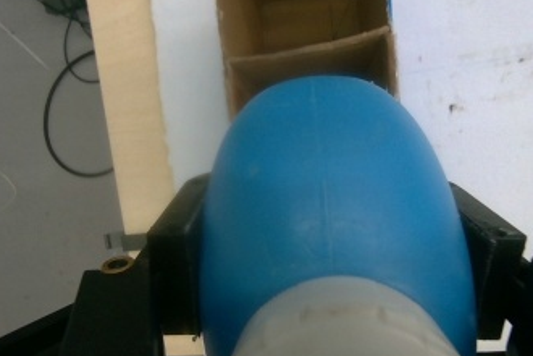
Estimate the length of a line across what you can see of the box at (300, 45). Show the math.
Actual span ≈ 9.9 cm
Edges: (223, 54), (390, 35)
Apparent span = √((390 − 223)² + (54 − 35)²) = 168 px
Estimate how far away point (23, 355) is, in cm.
6.7
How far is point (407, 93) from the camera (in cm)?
35.1
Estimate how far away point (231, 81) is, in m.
0.21
